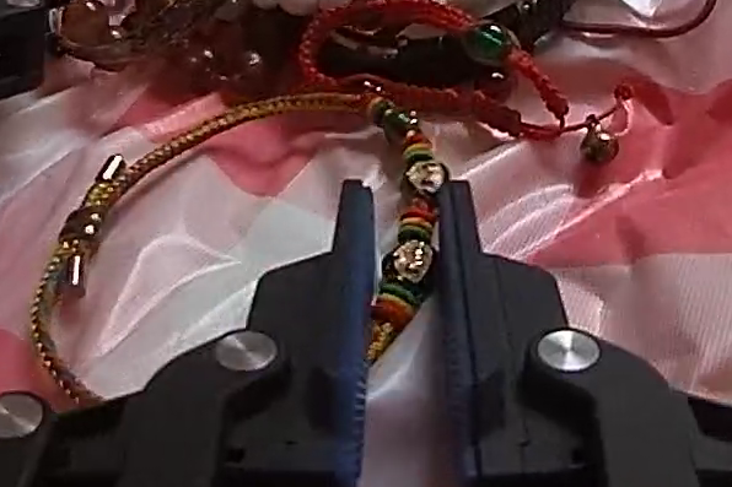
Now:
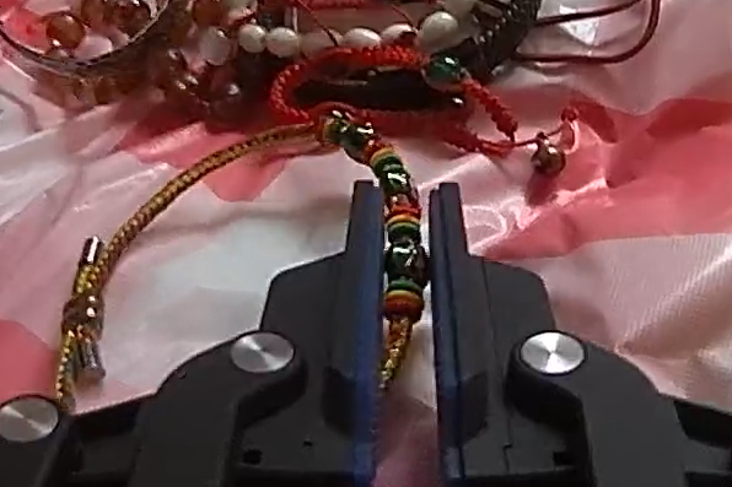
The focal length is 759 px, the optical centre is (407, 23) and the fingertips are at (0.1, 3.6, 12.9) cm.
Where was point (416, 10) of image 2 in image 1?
out of view
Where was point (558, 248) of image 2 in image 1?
[617, 251]
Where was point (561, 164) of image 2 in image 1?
[614, 151]
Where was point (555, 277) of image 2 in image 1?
[616, 286]
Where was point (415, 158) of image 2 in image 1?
[452, 145]
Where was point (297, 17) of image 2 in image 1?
out of view
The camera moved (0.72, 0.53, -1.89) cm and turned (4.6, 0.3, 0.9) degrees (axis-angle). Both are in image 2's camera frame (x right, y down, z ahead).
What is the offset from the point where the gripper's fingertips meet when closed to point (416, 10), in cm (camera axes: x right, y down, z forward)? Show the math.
Match in image 1: out of view, so can't triangulate
Depth by eye ≈ 20.4 cm
Right of the camera = (x − centre x) × depth / focal length = (416 − 407) × 20.4 / 759 = 0.2 cm
Down from the camera = (y − centre y) × depth / focal length = (10 − 23) × 20.4 / 759 = -0.3 cm
From the fingertips = (right, down, depth) − fingertips = (0.2, -0.3, 20.4) − (0.1, 3.6, 12.9) = (0.1, -3.9, 7.5) cm
If I closed now, would that point be between the fingertips? no
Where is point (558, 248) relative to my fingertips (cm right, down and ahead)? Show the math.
Match in image 1: (617, 251)
Lens distortion: large, but it has little effect on this depth
Without the rotation = (617, 251) rotated by (-4.6, -0.3, -0.9) degrees = (623, 315)
Parallax in y = 315 − 248 = 67 px
Pixels from centre = 315 − 23 = 292 px
Depth = (focal length × move down − pixels from centre × move ahead) / parallax = (759 × 0.53 − 292 × (-1.89)) / 67 = (402.27 − (-551.88)) / 67 = 954.15 / 67 = 14.2 cm
Right of the camera ≈ 2.9 cm
Down from the camera ≈ 4.4 cm
From the fingertips = (right, down, depth) − fingertips = (2.9, 4.4, 14.2) − (0.1, 3.6, 12.9) = (2.8, 0.8, 1.3) cm
If I closed now, would that point be between the fingertips? maybe
